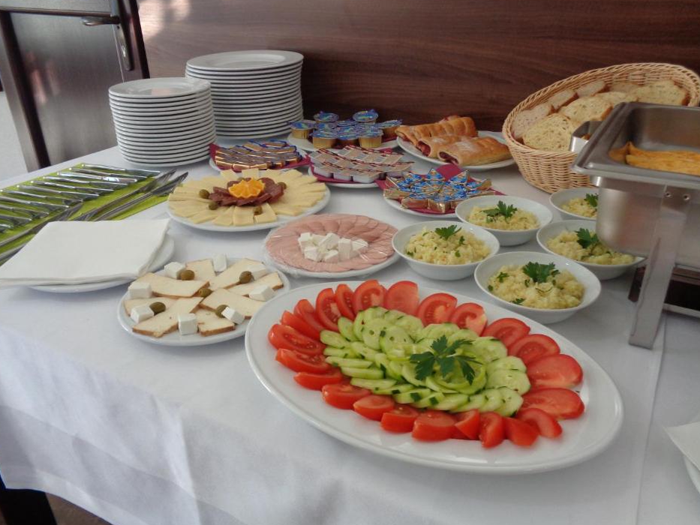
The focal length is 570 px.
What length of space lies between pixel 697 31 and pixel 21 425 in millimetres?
1787

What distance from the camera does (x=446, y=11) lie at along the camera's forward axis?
1.74 m

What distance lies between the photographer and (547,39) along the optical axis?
1.64 m

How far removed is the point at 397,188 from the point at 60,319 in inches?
31.1

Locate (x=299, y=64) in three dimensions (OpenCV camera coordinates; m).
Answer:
(-0.17, -0.66, 1.91)

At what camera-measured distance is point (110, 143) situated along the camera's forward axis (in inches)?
119

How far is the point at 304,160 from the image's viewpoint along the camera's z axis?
1.65 metres

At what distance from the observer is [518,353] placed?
77cm

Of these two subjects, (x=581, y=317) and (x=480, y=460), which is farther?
(x=581, y=317)

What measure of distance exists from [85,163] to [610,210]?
1502 mm

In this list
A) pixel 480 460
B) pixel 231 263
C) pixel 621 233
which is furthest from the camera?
pixel 231 263

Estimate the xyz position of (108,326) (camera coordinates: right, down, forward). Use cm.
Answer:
(-41, 11, 97)

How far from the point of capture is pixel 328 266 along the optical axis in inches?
41.8

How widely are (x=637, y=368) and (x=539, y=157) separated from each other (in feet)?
2.10

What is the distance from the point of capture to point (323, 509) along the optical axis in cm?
70

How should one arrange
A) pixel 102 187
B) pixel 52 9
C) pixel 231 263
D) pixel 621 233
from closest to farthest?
1. pixel 621 233
2. pixel 231 263
3. pixel 102 187
4. pixel 52 9

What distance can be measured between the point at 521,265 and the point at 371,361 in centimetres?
41

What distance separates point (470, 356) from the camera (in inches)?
28.5

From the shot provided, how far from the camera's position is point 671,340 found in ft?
2.95

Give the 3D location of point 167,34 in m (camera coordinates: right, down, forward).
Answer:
(-0.73, -0.91, 2.30)

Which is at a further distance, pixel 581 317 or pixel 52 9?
pixel 52 9

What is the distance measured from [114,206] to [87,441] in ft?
2.07

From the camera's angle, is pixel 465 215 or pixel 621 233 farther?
pixel 465 215
